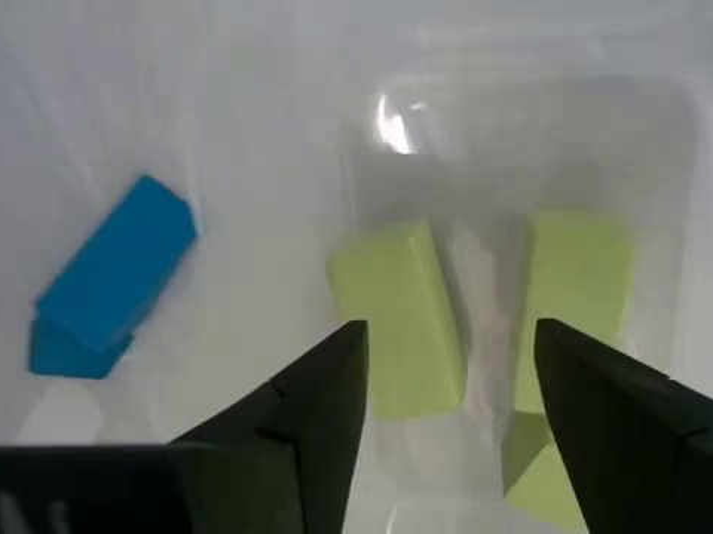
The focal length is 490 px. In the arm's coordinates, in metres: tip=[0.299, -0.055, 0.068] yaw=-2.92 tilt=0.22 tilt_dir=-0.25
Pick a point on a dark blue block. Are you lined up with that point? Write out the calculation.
Dark blue block: at (98, 298)
Where the gripper would land: (487, 262)
Error right in the picture: about -0.144 m
Error up in the picture: about -0.014 m
Picture right, in the arm's axes = (cos(yaw), sin(yaw)) = (cos(-2.92), sin(-2.92)) = (-0.976, -0.220)
Picture up, in the arm's axes = (-sin(yaw), cos(yaw)) = (0.220, -0.976)
Move = error right * picture right + error up * picture up = -0.144 * (-0.976, -0.220) + (-0.014) * (0.220, -0.976) = (0.137, 0.045) m
Goal = tip + move = (0.299, -0.055) + (0.137, 0.045) = (0.436, -0.010) m
Length of the move = sqrt(0.137^2 + 0.045^2) = 0.144 m
Lined up (within 0.02 m)? 0.144 >= 0.02, so no
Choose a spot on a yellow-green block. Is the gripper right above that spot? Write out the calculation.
Yellow-green block: at (385, 275)
Where the gripper would land: (487, 262)
Error right in the picture: about -0.029 m
Error up in the picture: about 0.003 m
Picture right, in the arm's axes = (cos(yaw), sin(yaw)) = (cos(-2.92), sin(-2.92)) = (-0.976, -0.220)
Picture up, in the arm's axes = (-sin(yaw), cos(yaw)) = (0.220, -0.976)
Move = error right * picture right + error up * picture up = -0.029 * (-0.976, -0.220) + 0.003 * (0.220, -0.976) = (0.029, 0.003) m
Goal = tip + move = (0.299, -0.055) + (0.029, 0.003) = (0.328, -0.052) m
Length of the move = sqrt(0.029^2 + 0.003^2) = 0.029 m
Lined up (within 0.02 m)? 0.029 >= 0.02, so no
